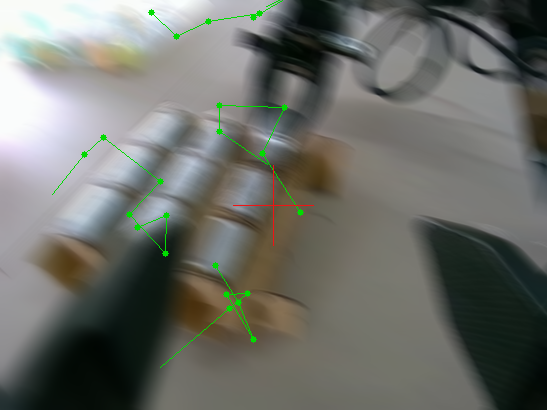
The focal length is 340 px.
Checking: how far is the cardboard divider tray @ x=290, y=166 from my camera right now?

Maybe 0.254 m.

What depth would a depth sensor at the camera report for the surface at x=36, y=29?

Around 0.394 m.

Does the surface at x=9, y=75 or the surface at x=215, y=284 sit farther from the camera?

It's the surface at x=9, y=75.

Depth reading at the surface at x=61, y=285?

About 0.212 m.

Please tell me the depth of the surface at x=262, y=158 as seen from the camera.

0.247 m or so.

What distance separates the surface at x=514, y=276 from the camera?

Estimated at 0.065 m.

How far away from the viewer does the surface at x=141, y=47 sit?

Roughly 0.400 m from the viewpoint.

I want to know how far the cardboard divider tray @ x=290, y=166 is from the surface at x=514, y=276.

Somewhere around 0.197 m.

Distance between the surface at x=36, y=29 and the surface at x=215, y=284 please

Roughly 0.412 m.

